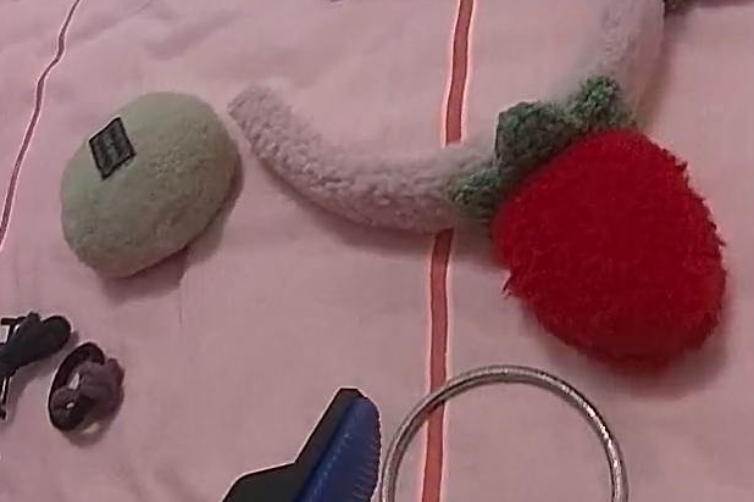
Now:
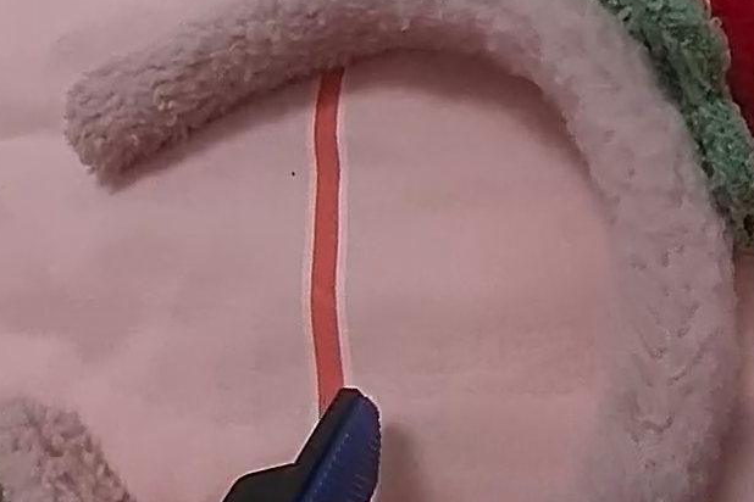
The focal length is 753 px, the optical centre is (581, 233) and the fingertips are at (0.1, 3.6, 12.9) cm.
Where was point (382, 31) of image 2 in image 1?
out of view
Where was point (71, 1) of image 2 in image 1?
out of view
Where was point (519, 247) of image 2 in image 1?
[567, 11]
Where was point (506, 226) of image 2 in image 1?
[561, 3]
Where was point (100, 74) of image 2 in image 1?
out of view
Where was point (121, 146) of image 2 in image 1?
out of view
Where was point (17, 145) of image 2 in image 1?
out of view
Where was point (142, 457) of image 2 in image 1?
[334, 123]
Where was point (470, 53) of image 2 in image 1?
out of view
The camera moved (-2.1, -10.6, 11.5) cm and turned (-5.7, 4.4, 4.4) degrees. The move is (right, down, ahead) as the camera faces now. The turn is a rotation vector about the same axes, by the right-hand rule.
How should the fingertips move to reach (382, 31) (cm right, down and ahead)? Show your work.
Same point in image 1: out of view, so can't triangulate
Depth ≈ 13.8 cm
Right of the camera ≈ -3.8 cm
Down from the camera ≈ -3.9 cm
From the fingertips = (right, down, depth) − fingertips = (-3.8, -3.9, 13.8) − (0.1, 3.6, 12.9) = (-3.9, -7.5, 0.9) cm
Between the fingers? no
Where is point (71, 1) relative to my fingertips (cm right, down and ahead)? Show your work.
Same point in image 1: out of view, so can't triangulate
Depth ≈ 18.3 cm
Right of the camera ≈ -15.6 cm
Down from the camera ≈ -7.1 cm
From the fingertips = (right, down, depth) − fingertips = (-15.6, -7.1, 18.3) − (0.1, 3.6, 12.9) = (-15.7, -10.7, 5.4) cm
Between the fingers? no
